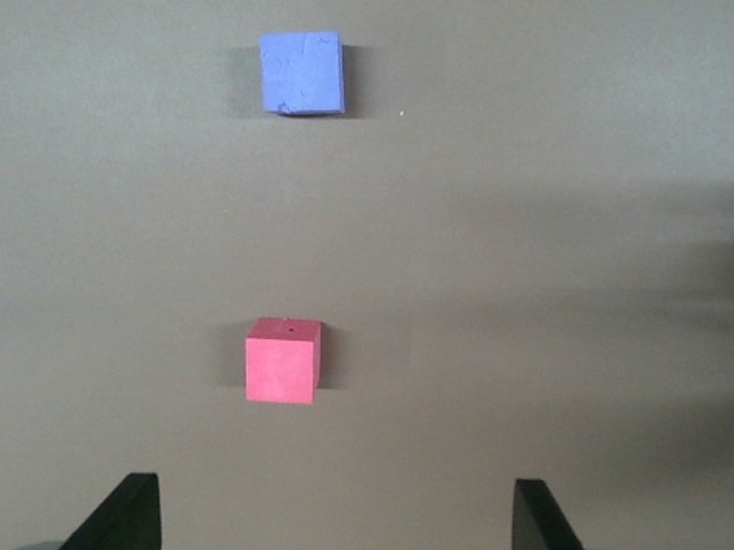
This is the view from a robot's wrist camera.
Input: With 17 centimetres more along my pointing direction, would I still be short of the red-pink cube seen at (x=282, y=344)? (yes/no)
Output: Yes
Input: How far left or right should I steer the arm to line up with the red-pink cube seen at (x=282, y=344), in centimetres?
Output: Maybe 7.1 centimetres to the left.
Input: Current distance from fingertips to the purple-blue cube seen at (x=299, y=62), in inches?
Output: About 15.2 inches.
